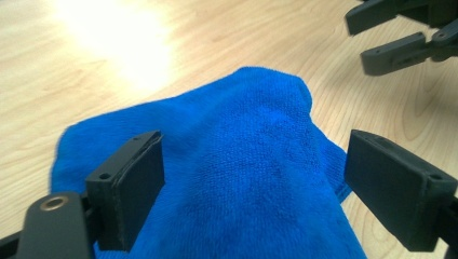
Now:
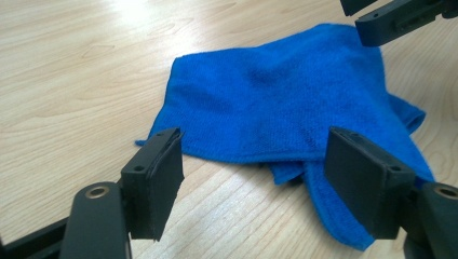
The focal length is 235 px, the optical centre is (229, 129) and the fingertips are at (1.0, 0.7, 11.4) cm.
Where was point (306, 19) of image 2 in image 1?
[241, 48]
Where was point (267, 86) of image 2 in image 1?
[177, 158]
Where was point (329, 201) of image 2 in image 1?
out of view
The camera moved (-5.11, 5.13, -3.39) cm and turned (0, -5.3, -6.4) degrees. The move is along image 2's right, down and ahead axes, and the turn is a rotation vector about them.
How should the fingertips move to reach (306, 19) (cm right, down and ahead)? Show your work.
Match in image 1: (241, 48)
Lens distortion: small
Without the rotation = (241, 48) rotated by (0, 5.3, 6.4) degrees = (272, 50)
Parallax in x = 272 - 306 = -34 px
Pixels from centre = 272 - 229 = 43 px
Depth = (focal length × move right - pixels from centre × move ahead) / parallax = (235 × (-5.11) - 43 × (-3.39)) / (-34) = (-1200.85 - (-145.77)) / (-34) = -1055.08 / (-34) = 31.0 cm
Right of the camera = (x - centre x) × depth / focal length = (306 - 229) × 31.0 / 235 = 10.2 cm
Down from the camera = (y - centre y) × depth / focal length = (19 - 129) × 31.0 / 235 = -14.5 cm
From the fingertips = (right, down, depth) - fingertips = (10.2, -14.5, 31.0) - (1.0, 0.7, 11.4) = (9.2, -15.2, 19.6) cm
Is that point where the fingertips would close? no
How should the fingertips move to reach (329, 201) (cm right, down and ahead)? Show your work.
Match in image 1: out of view, so can't triangulate
Depth by eye ≈ 14.5 cm
Right of the camera = (x - centre x) × depth / focal length = (329 - 229) × 14.5 / 235 = 6.2 cm
Down from the camera = (y - centre y) × depth / focal length = (201 - 129) × 14.5 / 235 = 4.4 cm
From the fingertips = (right, down, depth) - fingertips = (6.2, 4.4, 14.5) - (1.0, 0.7, 11.4) = (5.2, 3.7, 3.1) cm
Is that point where the fingertips would close? no
